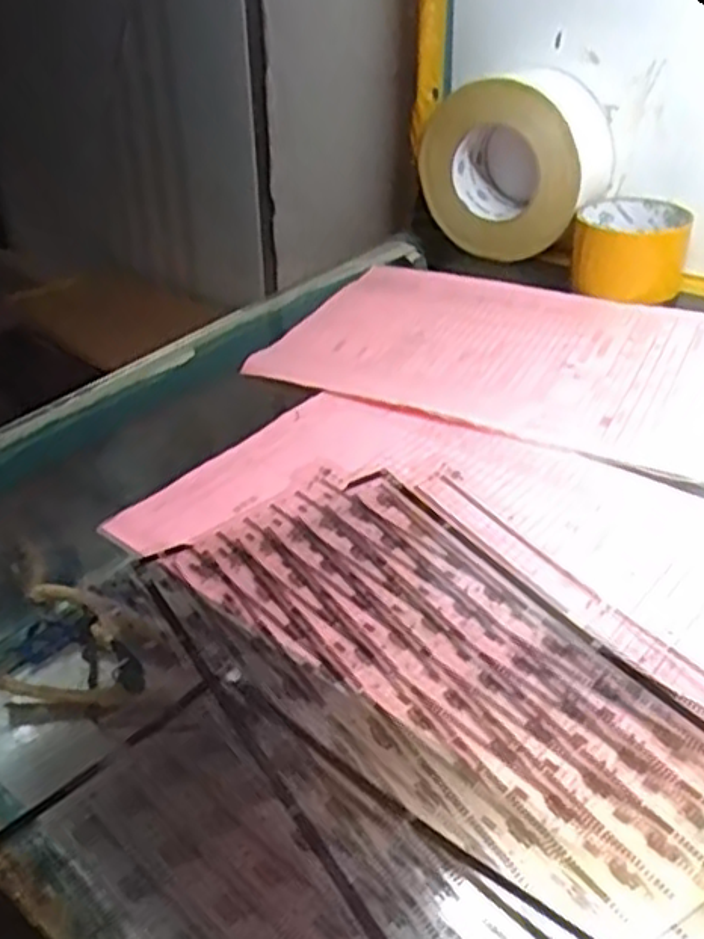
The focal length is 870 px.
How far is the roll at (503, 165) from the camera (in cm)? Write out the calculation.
Opposite edges: (416, 161), (614, 161)
Physical size ≈ 15.9 cm
Size in the image = 614 - 416 = 198 px
Depth = focal length · physical size / size in the image = 870 · 15.9 / 198 = 69.9 cm
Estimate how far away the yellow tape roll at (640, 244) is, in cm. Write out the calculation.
Opposite edges: (572, 249), (687, 249)
Physical size ≈ 8.8 cm
Size in the image = 687 - 572 = 115 px
Depth = focal length · physical size / size in the image = 870 · 8.8 / 115 = 66.6 cm
